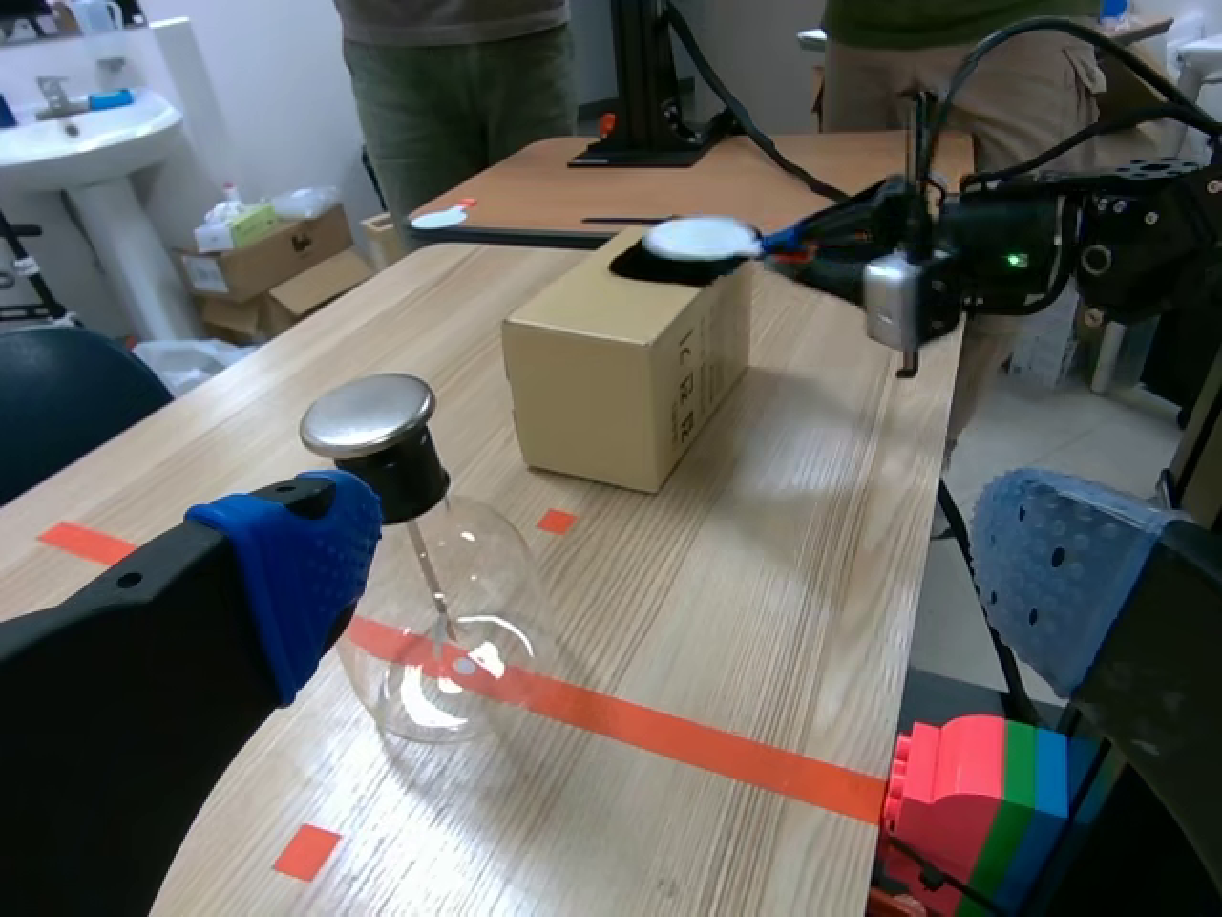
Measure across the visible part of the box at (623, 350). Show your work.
Actual span ~ 12.4 cm
Endpoints: (595, 478), (639, 280)
Span in the image = sqrt((639 - 595)**2 + (478 - 280)**2) = 203 px
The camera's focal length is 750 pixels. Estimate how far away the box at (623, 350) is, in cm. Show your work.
Distance from the camera = focal length * actual span / span in the image = 750 * 12.4 / 203 = 45.8 cm
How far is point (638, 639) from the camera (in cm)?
37.5
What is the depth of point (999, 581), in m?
0.10
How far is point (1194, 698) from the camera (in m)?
0.07
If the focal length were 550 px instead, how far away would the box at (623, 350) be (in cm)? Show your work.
Distance from the camera = focal length * actual span / span in the image = 550 * 12.4 / 203 = 33.6 cm
